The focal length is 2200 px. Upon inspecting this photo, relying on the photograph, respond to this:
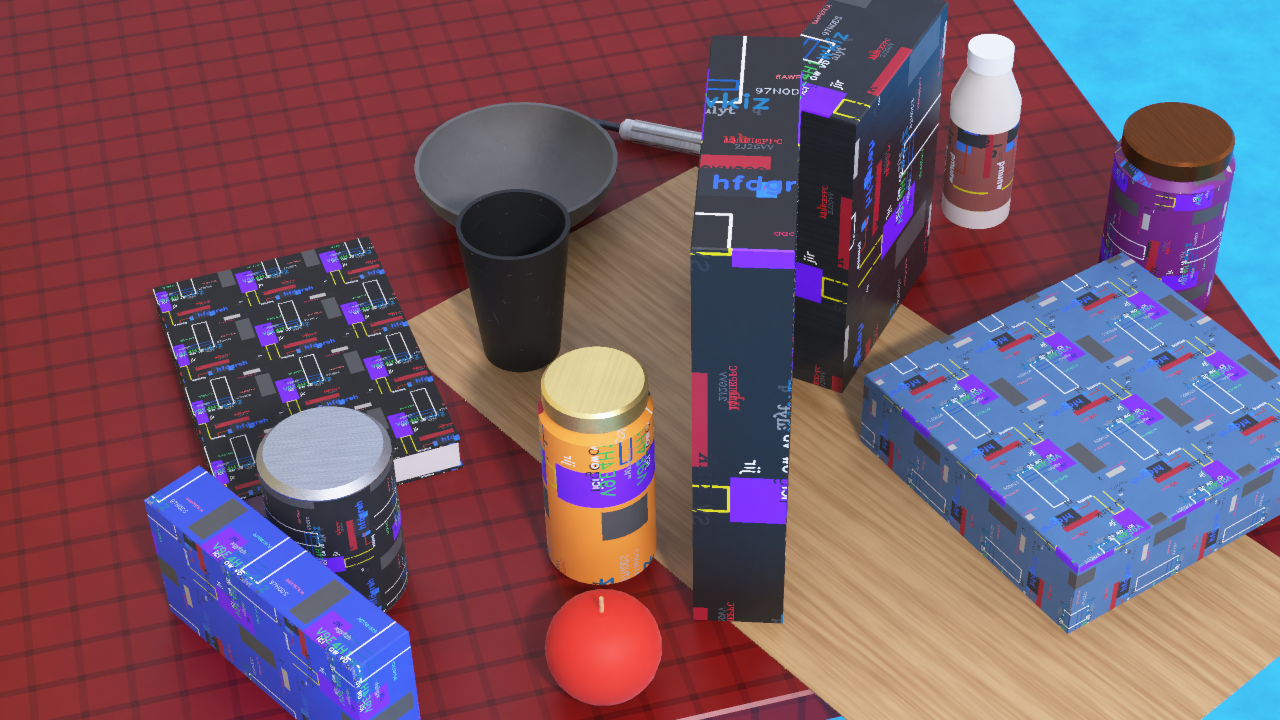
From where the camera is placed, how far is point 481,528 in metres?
1.310

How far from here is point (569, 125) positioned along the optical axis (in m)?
1.561

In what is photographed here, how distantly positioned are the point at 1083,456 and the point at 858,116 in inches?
9.20

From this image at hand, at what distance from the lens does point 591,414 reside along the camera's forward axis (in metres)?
1.182

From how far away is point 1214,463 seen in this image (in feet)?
4.125

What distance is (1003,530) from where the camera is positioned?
4.109ft

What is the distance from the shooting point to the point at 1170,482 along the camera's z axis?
4.090 ft

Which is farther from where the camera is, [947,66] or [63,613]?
[947,66]

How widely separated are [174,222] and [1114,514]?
69.0 cm

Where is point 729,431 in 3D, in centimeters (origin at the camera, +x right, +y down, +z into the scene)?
(4.7, 3.7, 115.1)

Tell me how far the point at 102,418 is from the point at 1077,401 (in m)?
0.603

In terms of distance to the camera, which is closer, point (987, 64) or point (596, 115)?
point (987, 64)

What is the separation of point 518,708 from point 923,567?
25.2cm

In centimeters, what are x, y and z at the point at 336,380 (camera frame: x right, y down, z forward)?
(-19.0, 1.3, 137.7)

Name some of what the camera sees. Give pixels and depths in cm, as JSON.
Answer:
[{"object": "book", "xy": [302, 359], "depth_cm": 139.2}, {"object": "box", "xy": [277, 608], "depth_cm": 114.3}]

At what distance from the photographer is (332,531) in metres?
1.197

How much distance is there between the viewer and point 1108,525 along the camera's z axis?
122.3 centimetres

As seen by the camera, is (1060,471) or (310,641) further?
(1060,471)
